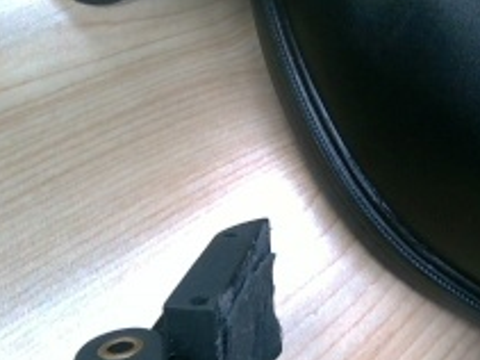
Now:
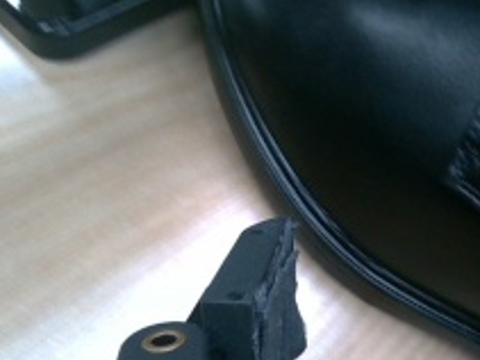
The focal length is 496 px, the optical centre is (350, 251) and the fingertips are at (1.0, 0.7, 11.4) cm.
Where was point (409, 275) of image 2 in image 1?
[460, 264]
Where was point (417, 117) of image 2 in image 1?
out of view
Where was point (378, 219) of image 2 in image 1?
[435, 204]
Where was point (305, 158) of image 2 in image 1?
[358, 130]
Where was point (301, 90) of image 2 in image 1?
[360, 55]
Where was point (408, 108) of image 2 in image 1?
out of view
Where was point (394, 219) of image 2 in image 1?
[453, 206]
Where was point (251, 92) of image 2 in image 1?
[302, 53]
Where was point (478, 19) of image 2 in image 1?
out of view
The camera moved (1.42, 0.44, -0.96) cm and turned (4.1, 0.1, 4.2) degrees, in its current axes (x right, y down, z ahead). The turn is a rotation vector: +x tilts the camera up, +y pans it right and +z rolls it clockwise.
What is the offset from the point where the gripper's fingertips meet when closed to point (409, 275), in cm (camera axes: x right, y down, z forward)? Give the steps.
In image 1: (460, 264)
Lens distortion: small
Without the rotation = (460, 264) rotated by (-4.1, -0.1, -4.2) degrees = (461, 291)
Shift in x = 461 - 409 = 52 px
Pixels from centre = 461 - 350 = 111 px
Depth = (focal length * move right - pixels from centre * move ahead) / shift = (496 * 1.42 - 111 * (-0.96)) / 52 = (704.32 - (-106.56)) / 52 = 810.88 / 52 = 15.6 cm
Right of the camera = (x - centre x) * depth / focal length = (409 - 350) * 15.6 / 496 = 1.9 cm
Down from the camera = (y - centre y) * depth / focal length = (275 - 251) * 15.6 / 496 = 0.8 cm
From the fingertips = (right, down, depth) - fingertips = (1.9, 0.8, 15.6) - (1.0, 0.7, 11.4) = (0.9, 0.1, 4.2) cm
Between the fingers? no
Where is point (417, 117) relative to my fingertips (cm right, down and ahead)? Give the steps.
In image 1: out of view, so can't triangulate
Depth by eye ~ 13.4 cm
Right of the camera = (x - centre x) * depth / focal length = (417 - 350) * 13.4 / 496 = 1.8 cm
Down from the camera = (y - centre y) * depth / focal length = (117 - 251) * 13.4 / 496 = -3.6 cm
From the fingertips = (right, down, depth) - fingertips = (1.8, -3.6, 13.4) - (1.0, 0.7, 11.4) = (0.8, -4.3, 2.0) cm
Between the fingers? no
